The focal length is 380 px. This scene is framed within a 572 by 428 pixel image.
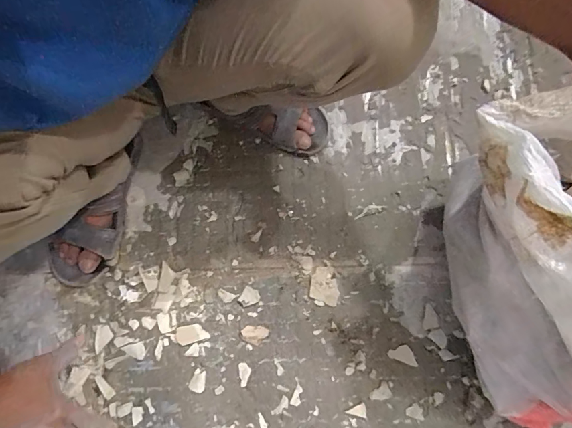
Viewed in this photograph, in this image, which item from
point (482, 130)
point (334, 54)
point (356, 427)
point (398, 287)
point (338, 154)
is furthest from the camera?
point (338, 154)

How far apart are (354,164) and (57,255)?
51.1 centimetres

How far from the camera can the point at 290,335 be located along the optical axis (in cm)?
59.7

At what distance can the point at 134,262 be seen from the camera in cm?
62.6

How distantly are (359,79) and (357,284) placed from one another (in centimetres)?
35.5

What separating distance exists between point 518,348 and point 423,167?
1.085 feet

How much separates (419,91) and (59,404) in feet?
2.489

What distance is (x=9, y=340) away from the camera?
0.590 meters

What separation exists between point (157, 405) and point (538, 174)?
1.871ft

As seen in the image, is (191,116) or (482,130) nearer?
(482,130)

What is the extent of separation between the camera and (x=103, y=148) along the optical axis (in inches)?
16.56

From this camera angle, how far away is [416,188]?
2.176ft

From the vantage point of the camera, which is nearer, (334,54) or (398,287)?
(334,54)

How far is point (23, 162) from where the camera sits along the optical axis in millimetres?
303

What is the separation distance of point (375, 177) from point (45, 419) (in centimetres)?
59.4

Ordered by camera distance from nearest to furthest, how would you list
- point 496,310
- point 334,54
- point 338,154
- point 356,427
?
point 334,54
point 496,310
point 356,427
point 338,154

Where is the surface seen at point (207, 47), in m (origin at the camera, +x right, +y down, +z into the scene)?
(-0.082, -0.173, 0.400)

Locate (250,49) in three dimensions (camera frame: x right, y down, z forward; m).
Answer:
(-0.034, -0.161, 0.374)

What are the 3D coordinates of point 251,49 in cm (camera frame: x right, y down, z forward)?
(-3.4, -16.0, 37.4)

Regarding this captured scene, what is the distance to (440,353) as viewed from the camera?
0.586 m

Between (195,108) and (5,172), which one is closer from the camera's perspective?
(5,172)

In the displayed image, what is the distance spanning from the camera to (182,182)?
26.23 inches

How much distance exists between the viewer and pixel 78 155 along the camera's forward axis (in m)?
0.370
